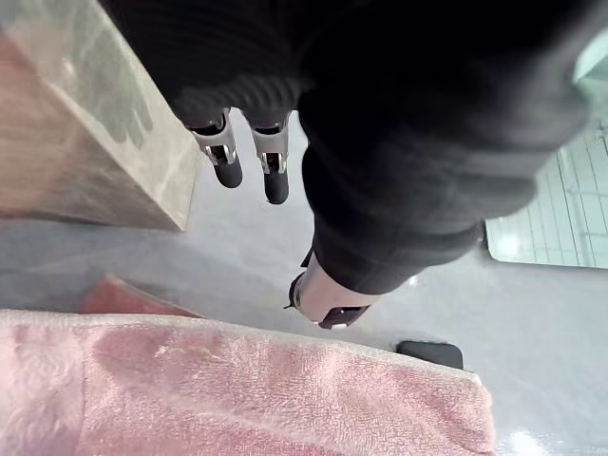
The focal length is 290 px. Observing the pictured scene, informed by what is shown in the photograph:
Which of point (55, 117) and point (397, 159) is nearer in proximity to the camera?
point (397, 159)

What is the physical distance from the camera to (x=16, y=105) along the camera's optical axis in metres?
0.101

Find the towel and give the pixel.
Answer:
(238, 389)

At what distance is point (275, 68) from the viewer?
70mm

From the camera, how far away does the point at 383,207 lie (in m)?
0.065

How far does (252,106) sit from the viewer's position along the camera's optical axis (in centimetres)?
9.1

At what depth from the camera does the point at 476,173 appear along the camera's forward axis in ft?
0.184

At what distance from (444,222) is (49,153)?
0.553 feet

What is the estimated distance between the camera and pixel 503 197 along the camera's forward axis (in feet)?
0.203

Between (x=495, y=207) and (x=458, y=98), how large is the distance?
0.028 m

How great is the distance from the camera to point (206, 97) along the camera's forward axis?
9.0 centimetres

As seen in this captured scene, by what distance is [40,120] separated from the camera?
0.108 meters

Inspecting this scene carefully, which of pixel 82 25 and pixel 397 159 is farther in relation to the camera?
pixel 82 25

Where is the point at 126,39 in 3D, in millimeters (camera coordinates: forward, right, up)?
(71, -46, 49)

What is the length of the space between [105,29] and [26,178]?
115 mm

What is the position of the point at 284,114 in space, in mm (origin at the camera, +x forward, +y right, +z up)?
(104, -10, 44)

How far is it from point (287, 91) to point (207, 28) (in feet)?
0.076

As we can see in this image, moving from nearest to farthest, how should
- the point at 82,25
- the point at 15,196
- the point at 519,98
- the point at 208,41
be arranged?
the point at 519,98, the point at 208,41, the point at 82,25, the point at 15,196
